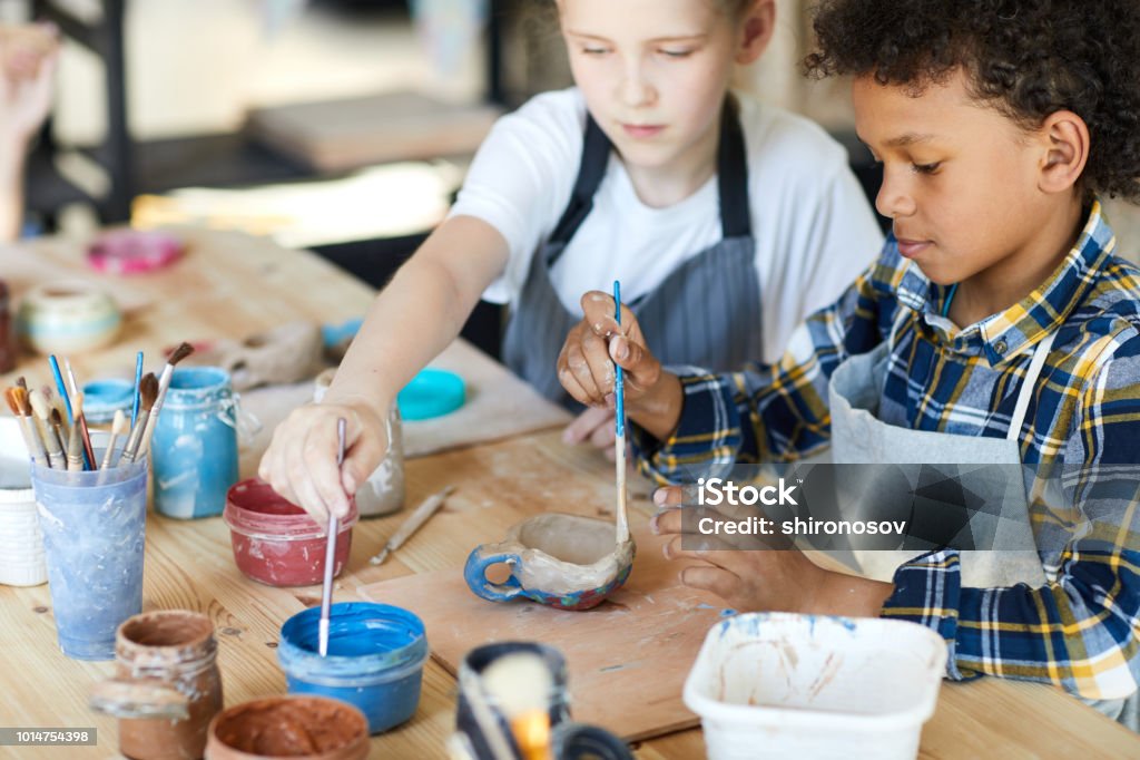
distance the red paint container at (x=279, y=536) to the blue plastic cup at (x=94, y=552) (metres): 0.14
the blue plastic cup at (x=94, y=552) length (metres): 0.14
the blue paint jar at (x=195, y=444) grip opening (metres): 0.06
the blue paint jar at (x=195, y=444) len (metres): 0.11
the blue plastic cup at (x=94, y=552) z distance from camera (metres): 1.41
